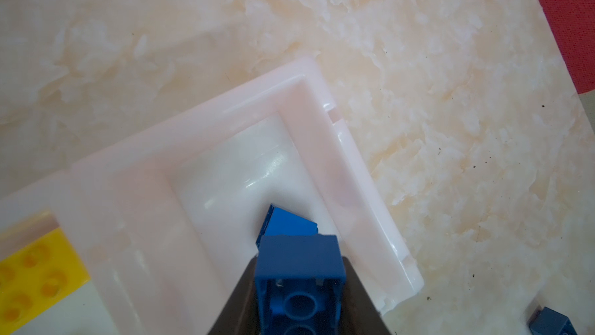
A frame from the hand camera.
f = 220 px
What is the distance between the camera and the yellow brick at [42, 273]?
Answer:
Roughly 11.3 cm.
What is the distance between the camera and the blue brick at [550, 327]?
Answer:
Roughly 23.6 cm.
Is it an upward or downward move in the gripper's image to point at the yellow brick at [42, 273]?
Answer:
Should be down.
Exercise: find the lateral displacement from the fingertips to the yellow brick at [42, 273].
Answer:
I'd say 13.0 cm to the left.
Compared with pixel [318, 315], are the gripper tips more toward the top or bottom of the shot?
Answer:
The gripper tips are nearer the top of the shot than pixel [318, 315].
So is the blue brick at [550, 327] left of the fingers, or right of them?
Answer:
It's right for the blue brick at [550, 327].
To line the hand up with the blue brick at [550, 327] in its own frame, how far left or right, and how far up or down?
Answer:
Move the gripper 26.9 cm to the right and 18.4 cm down.
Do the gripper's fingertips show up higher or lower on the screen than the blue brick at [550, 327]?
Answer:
In the image, the gripper's fingertips appear higher than the blue brick at [550, 327].
